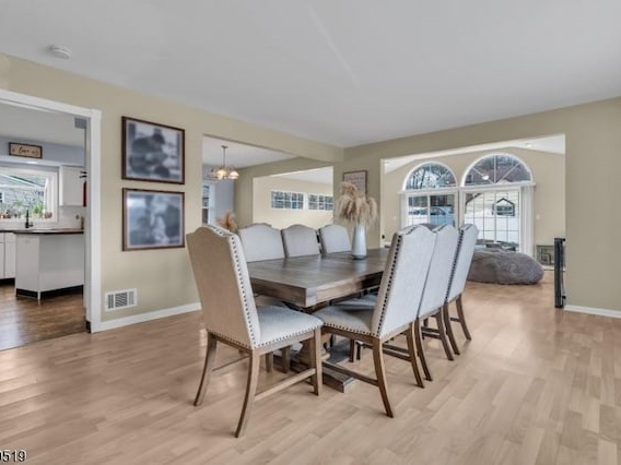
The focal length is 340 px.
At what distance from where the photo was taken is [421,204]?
9719mm

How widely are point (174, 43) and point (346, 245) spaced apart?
7.81 ft

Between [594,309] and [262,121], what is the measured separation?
14.7 ft

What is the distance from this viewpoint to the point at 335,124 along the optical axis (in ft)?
15.4

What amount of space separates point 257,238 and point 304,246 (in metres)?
0.55

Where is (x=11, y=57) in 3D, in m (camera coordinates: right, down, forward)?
(-2.36, -1.39, 2.74)

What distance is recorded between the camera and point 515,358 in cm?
247

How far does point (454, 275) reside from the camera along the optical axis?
2571mm

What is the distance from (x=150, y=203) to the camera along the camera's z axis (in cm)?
357

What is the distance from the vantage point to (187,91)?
348 centimetres

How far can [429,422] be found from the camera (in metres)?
1.70

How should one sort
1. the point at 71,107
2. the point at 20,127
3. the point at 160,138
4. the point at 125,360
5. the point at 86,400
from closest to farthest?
the point at 86,400
the point at 125,360
the point at 71,107
the point at 160,138
the point at 20,127

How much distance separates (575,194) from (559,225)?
4.93 metres

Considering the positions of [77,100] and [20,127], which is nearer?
[77,100]

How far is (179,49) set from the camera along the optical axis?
2675 millimetres

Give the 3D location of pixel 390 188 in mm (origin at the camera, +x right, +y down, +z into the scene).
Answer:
(2452, -1350, 10335)

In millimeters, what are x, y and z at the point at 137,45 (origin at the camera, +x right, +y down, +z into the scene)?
(-1305, -1415, 2600)

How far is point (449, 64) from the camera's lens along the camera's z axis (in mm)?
2865

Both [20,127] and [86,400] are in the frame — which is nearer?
[86,400]

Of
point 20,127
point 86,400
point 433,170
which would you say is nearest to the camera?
point 86,400

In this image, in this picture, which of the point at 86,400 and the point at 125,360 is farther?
the point at 125,360

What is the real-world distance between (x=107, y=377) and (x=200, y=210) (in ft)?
7.10

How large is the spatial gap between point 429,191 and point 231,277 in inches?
347
